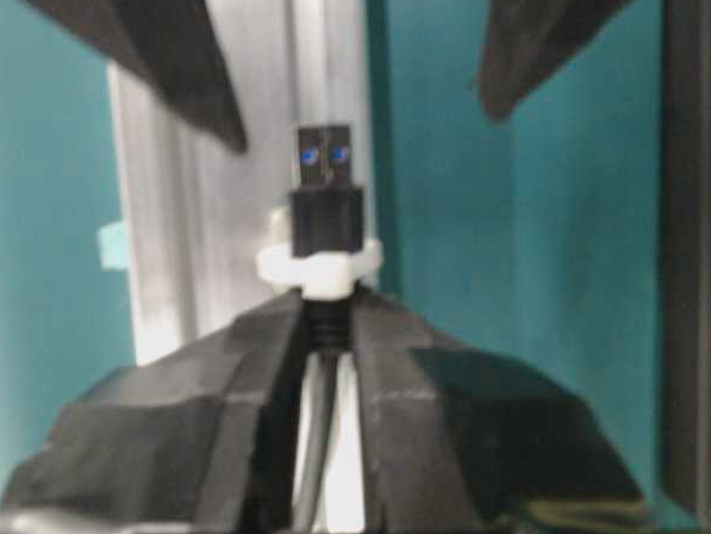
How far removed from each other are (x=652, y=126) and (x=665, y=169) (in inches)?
0.51

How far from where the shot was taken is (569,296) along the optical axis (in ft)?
0.75

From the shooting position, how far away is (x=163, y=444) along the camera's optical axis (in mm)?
70

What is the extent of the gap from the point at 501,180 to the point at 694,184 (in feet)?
0.17

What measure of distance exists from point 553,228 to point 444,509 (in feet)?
0.56

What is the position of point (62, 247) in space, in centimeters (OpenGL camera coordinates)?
(-7.9, 0.5, -20.9)

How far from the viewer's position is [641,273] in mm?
231

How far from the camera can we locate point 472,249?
22.3 centimetres

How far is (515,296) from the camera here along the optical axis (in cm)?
22.7

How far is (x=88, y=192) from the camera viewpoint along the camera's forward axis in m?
0.21

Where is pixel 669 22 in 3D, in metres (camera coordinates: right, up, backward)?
(0.087, 0.068, -0.216)

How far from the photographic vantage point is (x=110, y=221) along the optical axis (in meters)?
0.21

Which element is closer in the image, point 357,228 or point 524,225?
point 357,228

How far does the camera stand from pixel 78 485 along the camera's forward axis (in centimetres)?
6.5

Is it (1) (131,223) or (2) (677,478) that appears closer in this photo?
(1) (131,223)

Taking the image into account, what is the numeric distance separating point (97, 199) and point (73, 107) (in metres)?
0.03

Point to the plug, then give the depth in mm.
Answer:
(325, 190), 152 mm

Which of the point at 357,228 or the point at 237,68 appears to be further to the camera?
the point at 237,68
